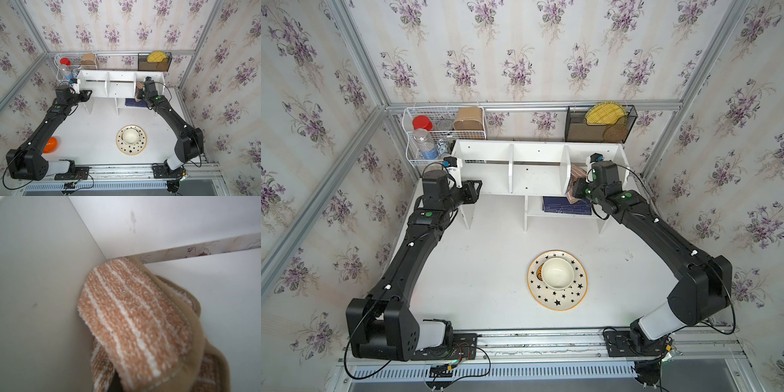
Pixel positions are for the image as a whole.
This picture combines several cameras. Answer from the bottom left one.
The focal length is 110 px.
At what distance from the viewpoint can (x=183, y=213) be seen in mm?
78

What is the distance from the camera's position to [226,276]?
9.9 cm

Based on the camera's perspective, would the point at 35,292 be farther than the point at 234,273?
No

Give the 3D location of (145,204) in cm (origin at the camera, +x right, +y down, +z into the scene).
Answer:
(1.0, -5.7, 7.6)

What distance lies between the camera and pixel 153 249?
104mm

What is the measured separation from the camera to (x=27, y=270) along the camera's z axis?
56 millimetres

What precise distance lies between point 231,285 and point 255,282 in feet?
0.050

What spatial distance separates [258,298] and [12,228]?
0.523 ft

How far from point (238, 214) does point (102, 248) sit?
4.23 inches

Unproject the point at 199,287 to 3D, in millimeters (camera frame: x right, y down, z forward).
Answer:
(63, -6, 102)

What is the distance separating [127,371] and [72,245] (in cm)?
8.8

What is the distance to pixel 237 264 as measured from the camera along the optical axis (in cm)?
10.0

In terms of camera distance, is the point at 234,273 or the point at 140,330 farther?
the point at 234,273

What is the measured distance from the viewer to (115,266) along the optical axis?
0.100 m

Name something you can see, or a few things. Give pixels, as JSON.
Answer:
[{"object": "cloth", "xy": [132, 318]}]

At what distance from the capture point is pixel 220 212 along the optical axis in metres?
0.075

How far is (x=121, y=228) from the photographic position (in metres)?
0.091
